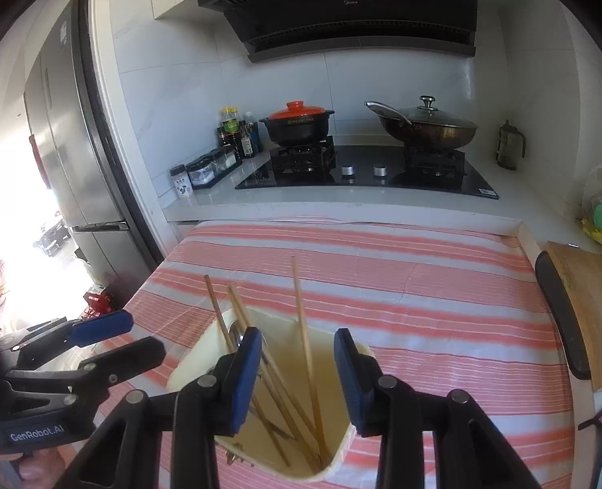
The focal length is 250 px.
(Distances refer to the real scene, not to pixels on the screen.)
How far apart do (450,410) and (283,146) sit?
838 millimetres

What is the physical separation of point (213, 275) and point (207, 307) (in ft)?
0.289

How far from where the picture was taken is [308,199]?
1.923 feet

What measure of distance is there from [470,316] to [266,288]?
35.1 centimetres

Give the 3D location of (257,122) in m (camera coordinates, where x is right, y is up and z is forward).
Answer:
(-0.196, 0.570, 1.042)

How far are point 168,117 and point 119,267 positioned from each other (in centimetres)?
77.3

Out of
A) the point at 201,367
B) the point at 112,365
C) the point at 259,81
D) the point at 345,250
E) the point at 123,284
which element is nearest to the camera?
the point at 112,365

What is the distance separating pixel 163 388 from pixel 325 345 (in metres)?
0.273

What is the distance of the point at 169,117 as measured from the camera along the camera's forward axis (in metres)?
0.703

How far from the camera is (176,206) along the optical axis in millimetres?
730

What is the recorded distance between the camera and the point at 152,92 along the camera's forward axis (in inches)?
23.86

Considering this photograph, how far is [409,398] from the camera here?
0.217 ft

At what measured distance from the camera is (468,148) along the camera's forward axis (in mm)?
823

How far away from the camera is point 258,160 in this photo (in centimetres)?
96.7

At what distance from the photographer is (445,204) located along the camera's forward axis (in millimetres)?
490

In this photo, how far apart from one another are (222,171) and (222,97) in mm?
423

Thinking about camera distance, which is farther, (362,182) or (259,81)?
(259,81)

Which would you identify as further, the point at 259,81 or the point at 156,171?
the point at 259,81

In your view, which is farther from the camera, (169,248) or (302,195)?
(169,248)

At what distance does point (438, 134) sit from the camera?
21.22 inches

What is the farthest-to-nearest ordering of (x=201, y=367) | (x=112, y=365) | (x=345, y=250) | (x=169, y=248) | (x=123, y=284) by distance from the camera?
(x=123, y=284) > (x=169, y=248) > (x=345, y=250) > (x=201, y=367) > (x=112, y=365)

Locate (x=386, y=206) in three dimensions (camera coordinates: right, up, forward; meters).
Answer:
(0.187, 0.086, 0.521)

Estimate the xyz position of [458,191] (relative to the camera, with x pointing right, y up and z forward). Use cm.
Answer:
(40.2, 14.6, 53.3)
